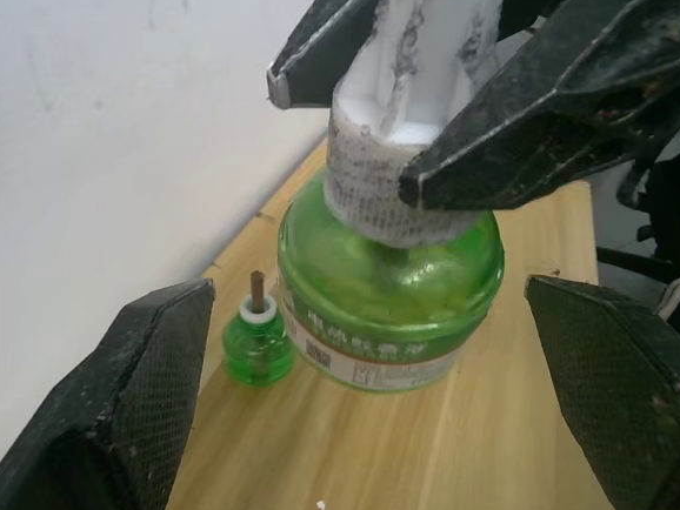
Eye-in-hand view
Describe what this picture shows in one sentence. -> Dark gripper jaws hold a labelled green bottle by its white top above a light wooden surface, while another green bottle with a white collar and a dark wick stands beside a pale wall.
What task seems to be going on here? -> Handling liquid refill bottles
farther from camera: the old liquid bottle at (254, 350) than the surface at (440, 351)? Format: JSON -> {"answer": true}
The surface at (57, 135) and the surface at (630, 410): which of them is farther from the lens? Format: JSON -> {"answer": "surface at (57, 135)"}
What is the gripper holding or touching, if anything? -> The white top of a green bottle
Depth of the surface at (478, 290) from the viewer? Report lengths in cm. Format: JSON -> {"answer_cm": 9.4}
